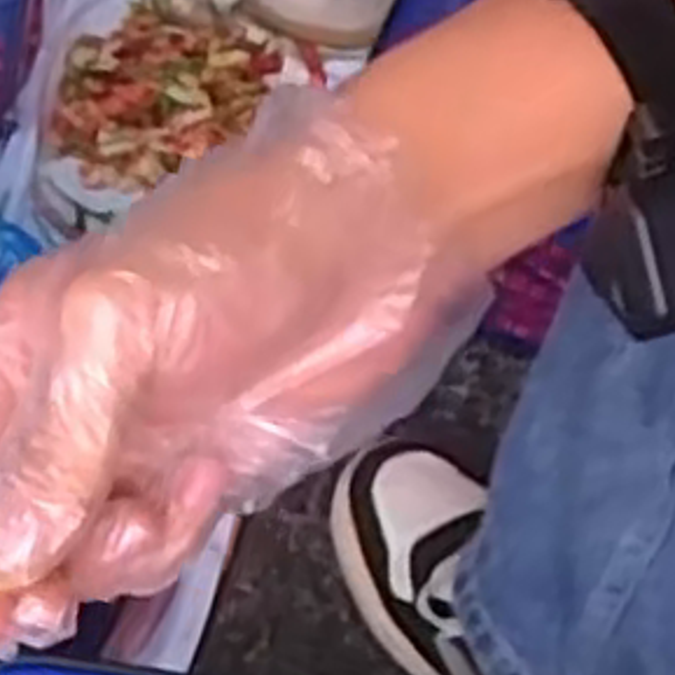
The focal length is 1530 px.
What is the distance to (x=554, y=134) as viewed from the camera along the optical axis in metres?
0.359

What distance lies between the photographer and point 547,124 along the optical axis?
35.9 centimetres

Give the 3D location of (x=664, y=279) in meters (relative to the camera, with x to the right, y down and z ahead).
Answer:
(0.069, -0.012, 0.335)

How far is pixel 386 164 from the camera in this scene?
33.2 cm

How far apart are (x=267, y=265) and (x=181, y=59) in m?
0.661

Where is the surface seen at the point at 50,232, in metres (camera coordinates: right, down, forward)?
(-0.169, -0.062, 0.886)

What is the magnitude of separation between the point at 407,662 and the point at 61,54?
1.430 ft

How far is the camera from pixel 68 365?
0.331m

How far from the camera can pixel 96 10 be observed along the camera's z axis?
3.217ft

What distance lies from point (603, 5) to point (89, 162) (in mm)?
596

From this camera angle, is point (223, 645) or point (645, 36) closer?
point (645, 36)

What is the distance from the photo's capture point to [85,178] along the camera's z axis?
35.64 inches

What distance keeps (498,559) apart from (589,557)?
6.1 cm

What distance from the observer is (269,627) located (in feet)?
2.556

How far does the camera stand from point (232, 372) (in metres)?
0.343

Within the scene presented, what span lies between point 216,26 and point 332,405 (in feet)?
2.154

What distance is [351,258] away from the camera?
0.341 m

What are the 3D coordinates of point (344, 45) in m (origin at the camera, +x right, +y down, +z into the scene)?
(0.004, -0.186, 0.978)

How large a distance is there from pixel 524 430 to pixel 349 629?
0.182 m
